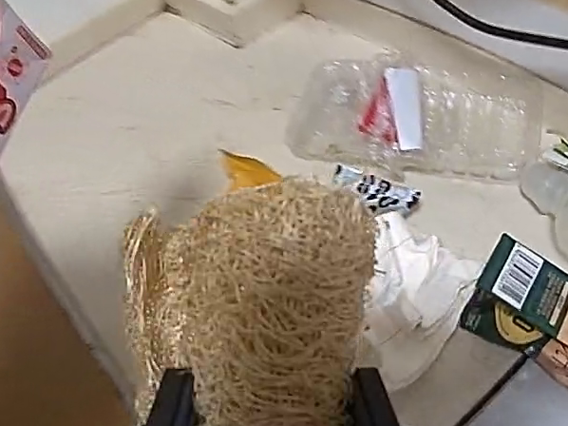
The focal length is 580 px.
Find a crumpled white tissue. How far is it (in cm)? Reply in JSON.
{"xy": [411, 292], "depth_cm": 30.1}
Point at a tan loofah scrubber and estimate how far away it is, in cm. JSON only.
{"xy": [269, 339], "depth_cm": 10.0}
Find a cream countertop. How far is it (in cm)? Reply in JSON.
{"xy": [117, 111], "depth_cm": 53.1}
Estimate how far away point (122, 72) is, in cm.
57.6
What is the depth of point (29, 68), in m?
0.20
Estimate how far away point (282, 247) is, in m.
0.10
